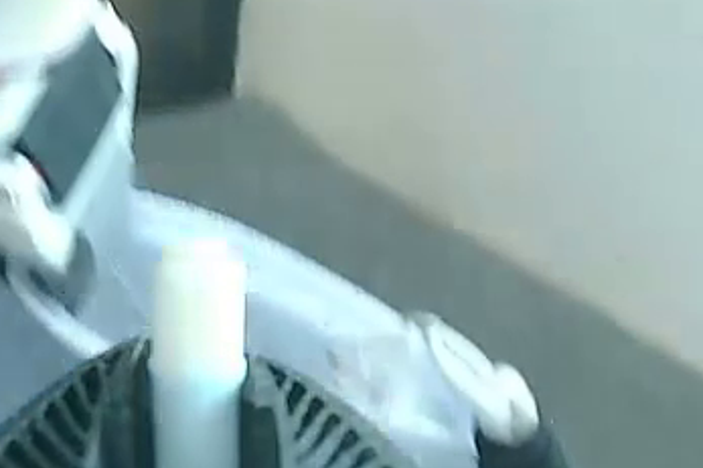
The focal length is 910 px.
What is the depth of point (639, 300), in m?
0.54
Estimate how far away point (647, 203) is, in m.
0.52
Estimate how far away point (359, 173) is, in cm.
70.3
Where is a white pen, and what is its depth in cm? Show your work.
Pixel: (199, 288)
Edges: (157, 460), (238, 461)
Size in pixels = sqrt((238 - 157)**2 + (461 - 460)**2) = 81 px
True size ~ 1.1 cm
Distance from the camera = focal length * true size / size in pixels = 910 * 1.1 / 81 = 12.4 cm
